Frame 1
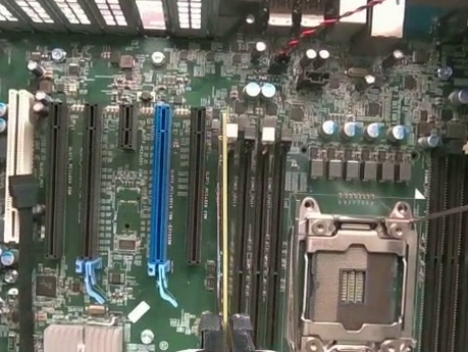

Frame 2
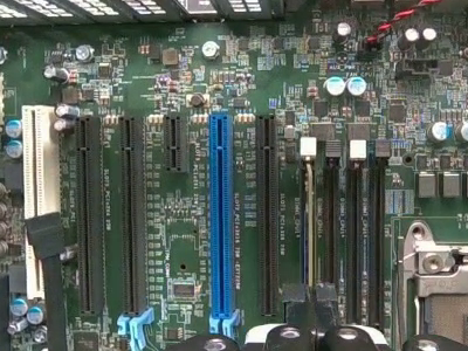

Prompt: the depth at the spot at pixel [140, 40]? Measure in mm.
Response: Around 216 mm

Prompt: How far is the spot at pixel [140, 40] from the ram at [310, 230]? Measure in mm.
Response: Around 117 mm

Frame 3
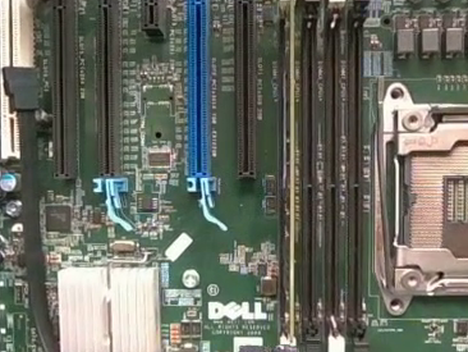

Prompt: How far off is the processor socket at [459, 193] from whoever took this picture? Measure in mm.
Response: Around 224 mm

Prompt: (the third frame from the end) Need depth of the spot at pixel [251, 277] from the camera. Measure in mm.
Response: Around 235 mm

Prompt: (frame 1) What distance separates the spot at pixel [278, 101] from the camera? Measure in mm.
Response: Around 244 mm

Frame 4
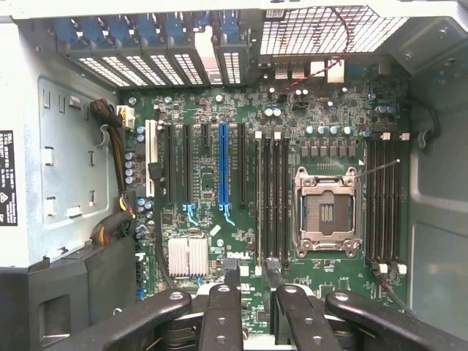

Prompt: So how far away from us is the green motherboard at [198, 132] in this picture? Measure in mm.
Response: Around 334 mm

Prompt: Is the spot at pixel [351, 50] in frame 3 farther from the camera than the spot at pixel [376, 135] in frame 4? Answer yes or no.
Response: No

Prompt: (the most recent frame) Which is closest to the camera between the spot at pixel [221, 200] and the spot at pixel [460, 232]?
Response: The spot at pixel [460, 232]

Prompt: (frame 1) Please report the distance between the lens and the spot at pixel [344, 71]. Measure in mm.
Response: Around 249 mm

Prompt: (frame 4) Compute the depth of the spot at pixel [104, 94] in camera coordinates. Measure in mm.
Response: Around 305 mm

